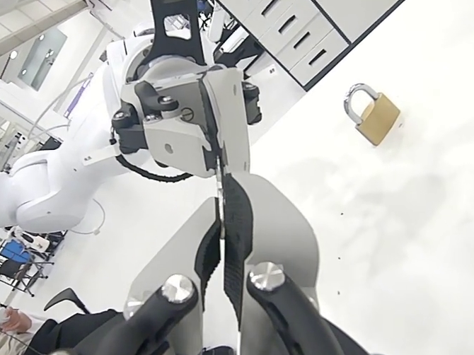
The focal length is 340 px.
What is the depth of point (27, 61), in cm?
557.6
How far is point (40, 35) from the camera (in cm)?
551.3
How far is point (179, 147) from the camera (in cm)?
17.6
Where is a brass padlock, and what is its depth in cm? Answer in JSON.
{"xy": [383, 113], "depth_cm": 34.6}
